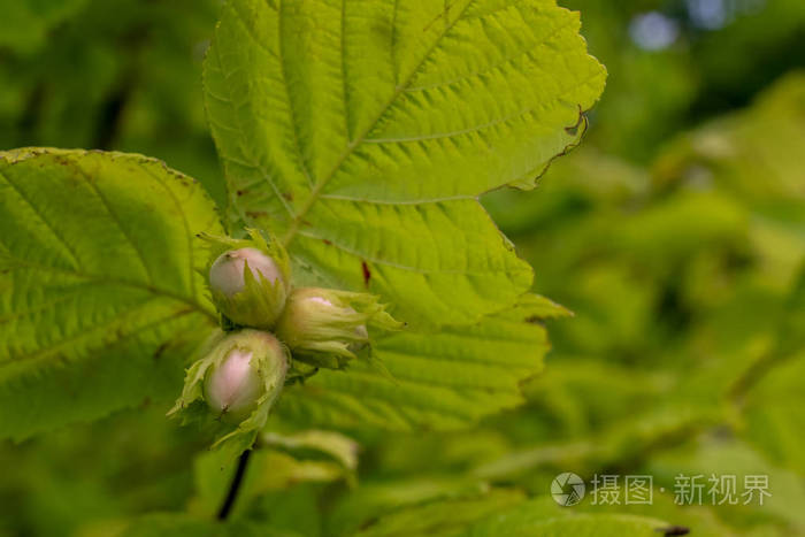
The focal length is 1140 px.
farther item, the thin stem at (x=235, y=485) vs the unripe hazelnut at (x=244, y=374): thin stem
the unripe hazelnut at (x=244, y=374) width, estimated (m): 0.019
